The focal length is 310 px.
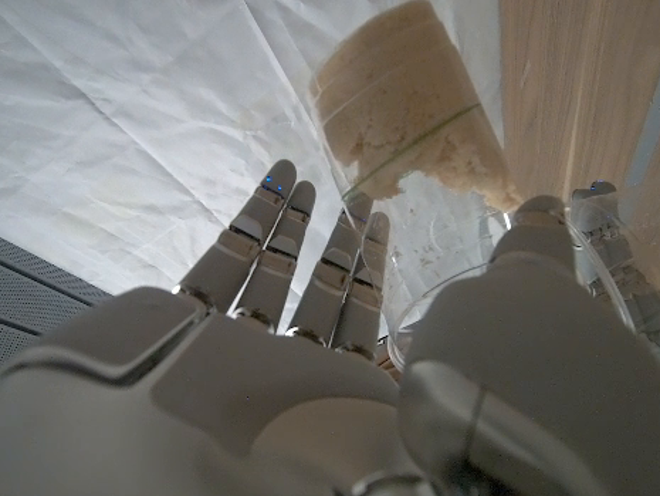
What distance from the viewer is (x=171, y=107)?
457 mm

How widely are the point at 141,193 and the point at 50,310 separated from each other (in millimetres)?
984

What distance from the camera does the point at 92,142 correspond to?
461mm

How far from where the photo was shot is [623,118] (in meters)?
0.368

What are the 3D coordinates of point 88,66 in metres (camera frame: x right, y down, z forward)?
(-0.307, -0.213, 0.403)

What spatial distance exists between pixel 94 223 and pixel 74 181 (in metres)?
0.079

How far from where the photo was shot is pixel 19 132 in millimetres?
430

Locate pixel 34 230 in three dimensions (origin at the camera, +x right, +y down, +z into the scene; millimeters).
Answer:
(-499, -26, 523)

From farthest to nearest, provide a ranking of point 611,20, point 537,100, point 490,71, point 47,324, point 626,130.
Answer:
point 47,324
point 490,71
point 537,100
point 626,130
point 611,20

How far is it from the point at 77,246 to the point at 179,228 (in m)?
0.178

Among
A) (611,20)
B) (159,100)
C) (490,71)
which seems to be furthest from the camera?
(490,71)

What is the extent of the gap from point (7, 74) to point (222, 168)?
0.886 feet

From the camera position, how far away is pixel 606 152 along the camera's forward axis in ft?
1.349

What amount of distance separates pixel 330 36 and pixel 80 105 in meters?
0.352

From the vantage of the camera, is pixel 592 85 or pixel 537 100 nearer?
pixel 592 85

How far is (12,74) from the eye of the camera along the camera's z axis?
0.390 meters

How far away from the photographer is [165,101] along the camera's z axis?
0.450 metres

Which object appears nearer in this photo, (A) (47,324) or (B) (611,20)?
(B) (611,20)

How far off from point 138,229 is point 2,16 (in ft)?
0.985

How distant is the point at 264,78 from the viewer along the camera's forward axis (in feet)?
1.518

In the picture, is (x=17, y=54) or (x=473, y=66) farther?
(x=473, y=66)

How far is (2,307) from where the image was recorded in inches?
39.74

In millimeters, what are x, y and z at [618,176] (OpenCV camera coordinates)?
(365, -83, 412)
